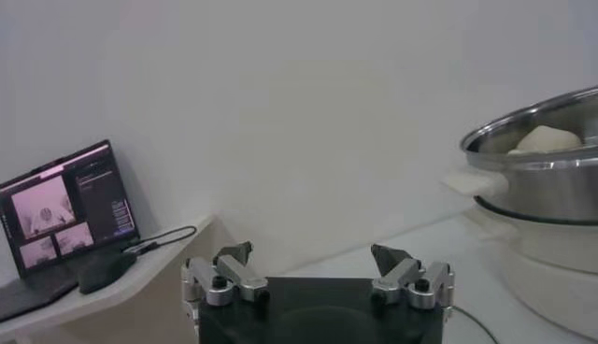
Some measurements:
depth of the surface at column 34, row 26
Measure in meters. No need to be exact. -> It's about 0.68 m away.
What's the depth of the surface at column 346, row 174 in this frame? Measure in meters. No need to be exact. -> Maybe 0.70 m.
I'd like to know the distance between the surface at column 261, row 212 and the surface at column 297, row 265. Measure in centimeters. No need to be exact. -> I get 16 cm.
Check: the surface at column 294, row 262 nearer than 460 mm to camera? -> No
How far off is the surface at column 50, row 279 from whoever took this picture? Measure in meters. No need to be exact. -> It's 0.62 m away.
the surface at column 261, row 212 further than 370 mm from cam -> Yes
